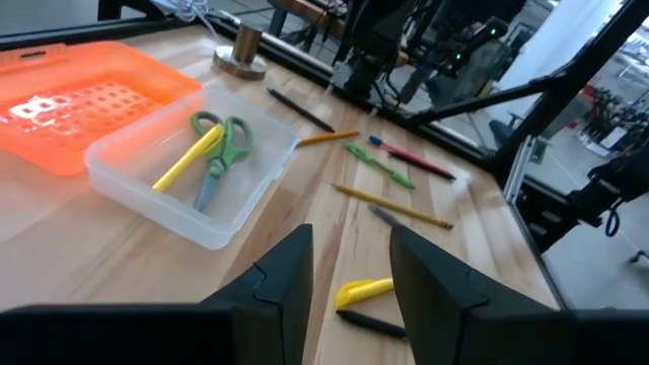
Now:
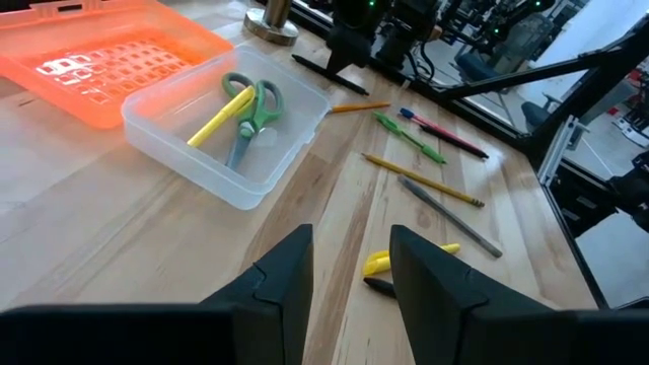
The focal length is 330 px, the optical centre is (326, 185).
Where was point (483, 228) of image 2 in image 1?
[453, 250]
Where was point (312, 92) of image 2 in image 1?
[281, 127]
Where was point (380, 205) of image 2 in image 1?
[351, 235]
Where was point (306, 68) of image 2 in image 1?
[277, 101]
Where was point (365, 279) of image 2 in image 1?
[337, 311]
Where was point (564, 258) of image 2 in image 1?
[532, 273]
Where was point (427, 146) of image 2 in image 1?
[396, 172]
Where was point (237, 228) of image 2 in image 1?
[207, 269]
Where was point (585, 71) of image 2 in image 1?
[540, 93]
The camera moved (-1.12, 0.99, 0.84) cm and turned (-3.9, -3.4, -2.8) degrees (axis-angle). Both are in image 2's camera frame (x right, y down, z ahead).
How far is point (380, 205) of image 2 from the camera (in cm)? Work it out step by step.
In image 1: (351, 235)
Lens distortion: small
Corrected for the turn = (351, 235) rotated by (3.9, 3.4, 2.8) degrees = (369, 214)
Disparity in x = 369 - 380 = -11 px
Pixels from centre = 369 - 326 = 43 px
Depth = (focal length * move right - pixels from centre * move ahead) / disparity = (330 * (-1.12) - 43 * 0.84) / (-11) = (-369.6 - 36.12) / (-11) = -405.72 / (-11) = 36.9 cm
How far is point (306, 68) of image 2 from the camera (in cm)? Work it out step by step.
In image 1: (277, 101)
Lens distortion: small
Corrected for the turn = (277, 101) rotated by (3.9, 3.4, 2.8) degrees = (301, 75)
Disparity in y = 75 - 68 = 7 px, too small to triangulate
Estimated depth ≈ 55.0 cm
